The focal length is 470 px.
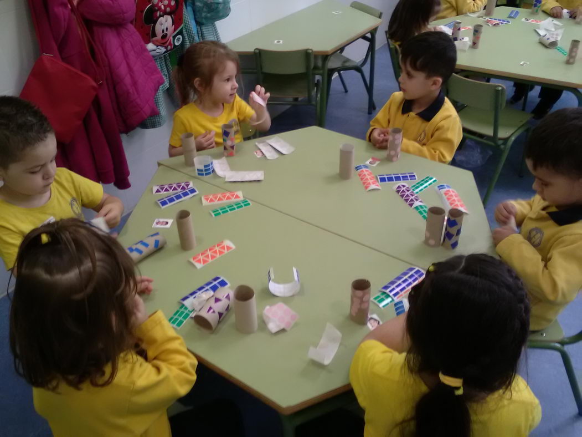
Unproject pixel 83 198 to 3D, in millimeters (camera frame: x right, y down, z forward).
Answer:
(-846, -80, 1918)

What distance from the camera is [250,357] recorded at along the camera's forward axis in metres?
1.25

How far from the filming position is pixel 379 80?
5.08 metres

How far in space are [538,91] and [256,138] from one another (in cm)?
350

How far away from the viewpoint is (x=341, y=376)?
1.20 meters

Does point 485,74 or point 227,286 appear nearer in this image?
point 227,286

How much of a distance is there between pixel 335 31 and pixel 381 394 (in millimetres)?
3216

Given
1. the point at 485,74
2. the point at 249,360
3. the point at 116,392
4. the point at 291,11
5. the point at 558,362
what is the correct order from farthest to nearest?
the point at 291,11 > the point at 485,74 > the point at 558,362 > the point at 249,360 > the point at 116,392

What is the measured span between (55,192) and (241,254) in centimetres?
80

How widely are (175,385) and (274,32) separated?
319cm

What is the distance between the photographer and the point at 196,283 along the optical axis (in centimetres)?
148

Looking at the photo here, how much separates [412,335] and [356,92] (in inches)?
163

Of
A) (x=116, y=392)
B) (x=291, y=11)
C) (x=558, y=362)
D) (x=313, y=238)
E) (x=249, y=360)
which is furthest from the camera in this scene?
(x=291, y=11)

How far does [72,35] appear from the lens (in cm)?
225

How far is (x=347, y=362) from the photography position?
1234 mm

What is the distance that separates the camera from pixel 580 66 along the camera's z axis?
3.02 meters

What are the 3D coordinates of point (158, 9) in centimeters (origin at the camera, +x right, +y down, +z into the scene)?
(-74, -117, 263)

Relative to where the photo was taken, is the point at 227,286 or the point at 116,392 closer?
the point at 116,392

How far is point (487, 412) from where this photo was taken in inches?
39.9

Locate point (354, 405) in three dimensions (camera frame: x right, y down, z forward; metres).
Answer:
(0.19, 0.57, 1.42)

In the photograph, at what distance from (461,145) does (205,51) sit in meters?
2.22

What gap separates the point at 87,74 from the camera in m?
2.37
